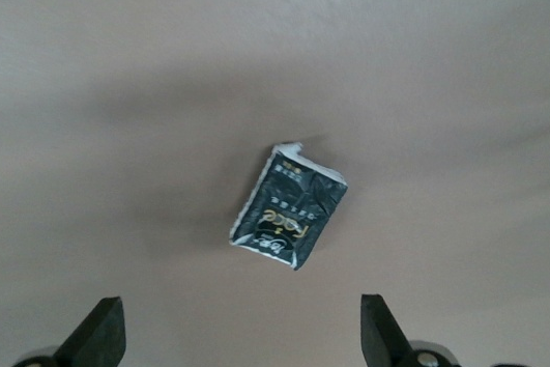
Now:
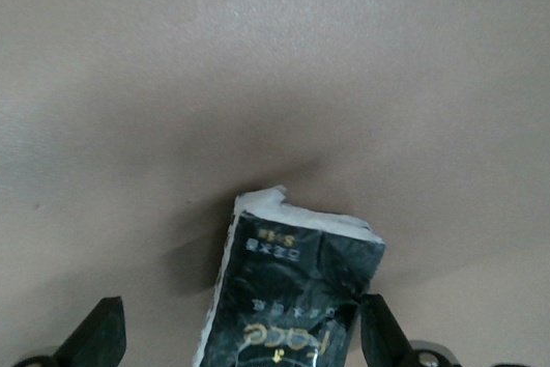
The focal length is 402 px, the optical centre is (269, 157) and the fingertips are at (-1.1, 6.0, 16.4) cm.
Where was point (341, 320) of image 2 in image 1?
[315, 223]
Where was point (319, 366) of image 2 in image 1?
[298, 243]
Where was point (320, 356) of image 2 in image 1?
[300, 238]
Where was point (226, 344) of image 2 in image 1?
[253, 218]
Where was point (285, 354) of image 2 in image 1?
[282, 231]
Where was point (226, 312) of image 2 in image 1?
[257, 201]
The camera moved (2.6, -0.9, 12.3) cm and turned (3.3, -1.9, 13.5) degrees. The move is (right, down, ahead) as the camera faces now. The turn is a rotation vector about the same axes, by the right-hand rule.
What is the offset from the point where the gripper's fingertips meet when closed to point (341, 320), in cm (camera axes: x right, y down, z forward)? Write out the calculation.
Match in image 1: (315, 223)
Lens distortion: small
Without the rotation = (315, 223) rotated by (-3.3, 1.9, -13.5) degrees = (346, 233)
Shift in y = 233 - 320 = -87 px
Pixels from centre = 233 - 157 = 76 px
Depth = (focal length × move down - pixels from centre × move ahead) / shift = (402 × (-0.9) - 76 × 12.3) / (-87) = (-361.8 - 934.8) / (-87) = -1296.6 / (-87) = 14.9 cm
Right of the camera = (x - centre x) × depth / focal length = (341 - 269) × 14.9 / 402 = 2.7 cm
Down from the camera = (y - centre y) × depth / focal length = (320 - 157) × 14.9 / 402 = 6.0 cm
Offset = (right, down, depth) - fingertips = (2.7, 6.0, 14.9) - (-1.1, 6.0, 16.4) = (3.8, 0.0, -1.5) cm
Between the fingers? maybe
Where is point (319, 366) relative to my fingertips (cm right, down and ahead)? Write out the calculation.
Match in image 1: (298, 243)
Lens distortion: small
Without the rotation = (298, 243) rotated by (-3.3, 1.9, -13.5) degrees = (334, 257)
Shift in y = 257 - 366 = -109 px
Pixels from centre = 257 - 157 = 100 px
Depth = (focal length × move down - pixels from centre × move ahead) / shift = (402 × (-0.9) - 100 × 12.3) / (-109) = (-361.8 - 1230) / (-109) = -1591.8 / (-109) = 14.6 cm
Right of the camera = (x - centre x) × depth / focal length = (319 - 269) × 14.6 / 402 = 1.8 cm
Down from the camera = (y - centre y) × depth / focal length = (366 - 157) × 14.6 / 402 = 7.6 cm
Offset = (right, down, depth) - fingertips = (1.8, 7.6, 14.6) - (-1.1, 6.0, 16.4) = (2.9, 1.6, -1.8) cm
Between the fingers? maybe
